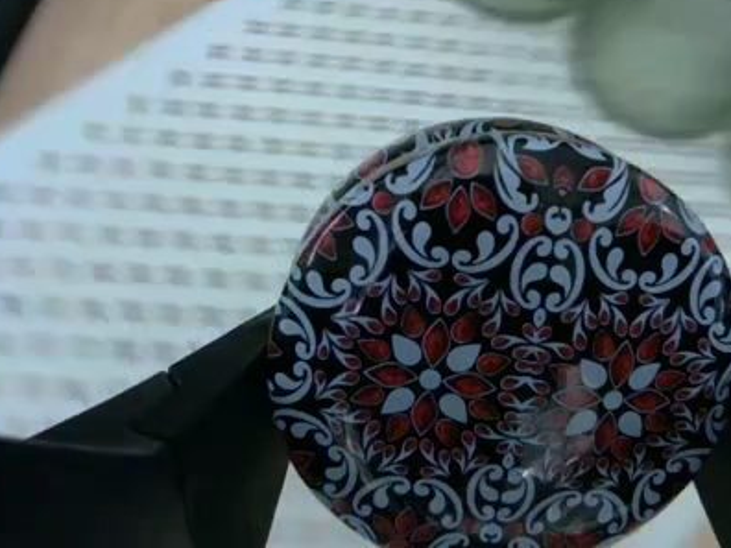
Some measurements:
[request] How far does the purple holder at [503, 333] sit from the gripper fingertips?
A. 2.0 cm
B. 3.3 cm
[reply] B
